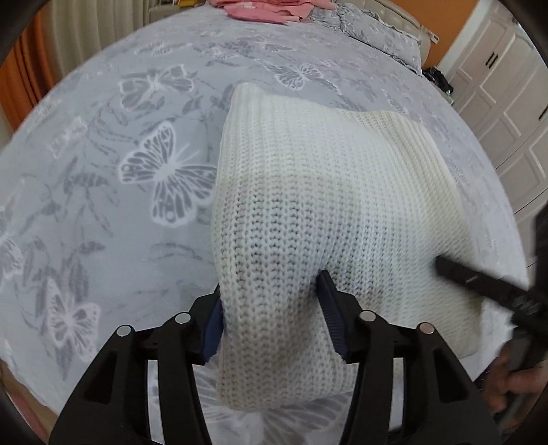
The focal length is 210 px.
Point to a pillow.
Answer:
(376, 30)

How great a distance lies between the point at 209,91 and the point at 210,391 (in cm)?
31.3

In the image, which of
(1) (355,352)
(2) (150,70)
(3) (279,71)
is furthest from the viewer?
(3) (279,71)

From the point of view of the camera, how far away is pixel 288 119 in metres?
0.128

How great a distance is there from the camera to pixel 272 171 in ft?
0.354

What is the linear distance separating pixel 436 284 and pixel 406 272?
0.105 ft

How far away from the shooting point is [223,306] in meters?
0.090

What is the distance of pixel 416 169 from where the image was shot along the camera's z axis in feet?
0.476

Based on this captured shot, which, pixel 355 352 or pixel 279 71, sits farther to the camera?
pixel 279 71

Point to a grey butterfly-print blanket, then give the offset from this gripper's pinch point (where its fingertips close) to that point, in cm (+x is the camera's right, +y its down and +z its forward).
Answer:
[102,191], offset (-15.1, -6.2, 0.8)

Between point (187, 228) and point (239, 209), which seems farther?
point (187, 228)

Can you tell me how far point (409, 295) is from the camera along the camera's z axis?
11.4cm

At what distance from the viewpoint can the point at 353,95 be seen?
1.065ft

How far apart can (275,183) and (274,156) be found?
18mm

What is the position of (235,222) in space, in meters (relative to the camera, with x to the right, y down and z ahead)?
(-0.018, 0.000, 0.098)

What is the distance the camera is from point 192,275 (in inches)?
5.28

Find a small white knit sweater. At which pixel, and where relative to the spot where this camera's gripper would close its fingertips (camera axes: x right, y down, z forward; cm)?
[318, 205], offset (2.3, -4.4, -2.5)

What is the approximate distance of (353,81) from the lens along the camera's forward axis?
0.366 metres

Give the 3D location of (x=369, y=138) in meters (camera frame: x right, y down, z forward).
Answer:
(0.078, -0.069, 0.150)

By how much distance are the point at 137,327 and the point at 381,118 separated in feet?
0.916
